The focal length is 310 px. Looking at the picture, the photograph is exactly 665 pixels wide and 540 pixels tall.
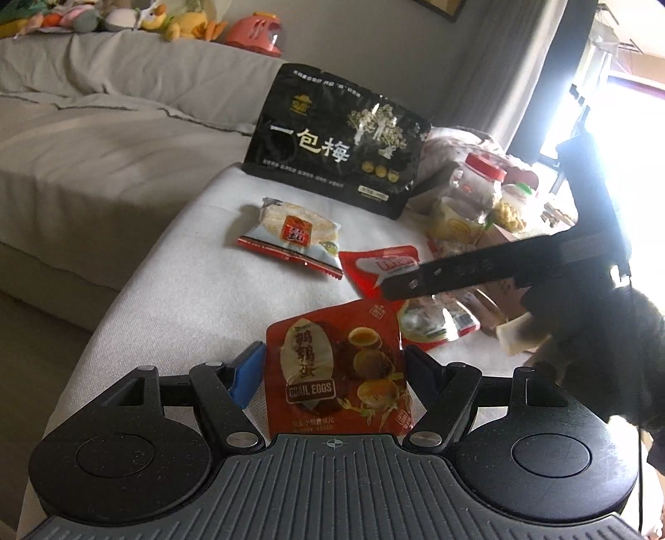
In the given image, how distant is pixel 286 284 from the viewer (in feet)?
0.743

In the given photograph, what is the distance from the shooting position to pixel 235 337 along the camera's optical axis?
168 mm

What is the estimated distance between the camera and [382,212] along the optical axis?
0.440 metres

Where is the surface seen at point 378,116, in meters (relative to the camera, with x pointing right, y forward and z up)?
(0.064, 0.395, 0.224)

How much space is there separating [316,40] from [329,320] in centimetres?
119.4

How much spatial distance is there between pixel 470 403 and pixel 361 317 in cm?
8.2

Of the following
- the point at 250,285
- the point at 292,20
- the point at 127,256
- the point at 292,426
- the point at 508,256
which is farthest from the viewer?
the point at 292,20

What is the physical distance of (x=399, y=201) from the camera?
1.439 ft

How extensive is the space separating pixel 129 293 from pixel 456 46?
55.58 inches

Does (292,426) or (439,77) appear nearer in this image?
(292,426)

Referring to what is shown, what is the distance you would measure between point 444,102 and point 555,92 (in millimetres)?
511

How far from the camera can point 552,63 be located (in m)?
0.807

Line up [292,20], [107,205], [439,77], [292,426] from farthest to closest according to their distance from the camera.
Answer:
[439,77], [292,20], [107,205], [292,426]

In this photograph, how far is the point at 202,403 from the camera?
2.92 inches

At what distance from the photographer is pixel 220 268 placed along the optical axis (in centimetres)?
21.0

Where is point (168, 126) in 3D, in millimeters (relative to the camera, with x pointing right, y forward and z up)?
(-427, 660, 386)

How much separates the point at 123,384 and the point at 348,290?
19.4cm

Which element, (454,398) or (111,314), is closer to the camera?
(454,398)

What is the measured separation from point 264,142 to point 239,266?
0.728 ft

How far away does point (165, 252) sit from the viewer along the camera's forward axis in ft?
0.658

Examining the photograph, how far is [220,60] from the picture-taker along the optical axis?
30.66 inches

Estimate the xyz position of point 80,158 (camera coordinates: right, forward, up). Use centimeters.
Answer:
(-46.3, 39.9, 21.3)

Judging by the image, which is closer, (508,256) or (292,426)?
(292,426)
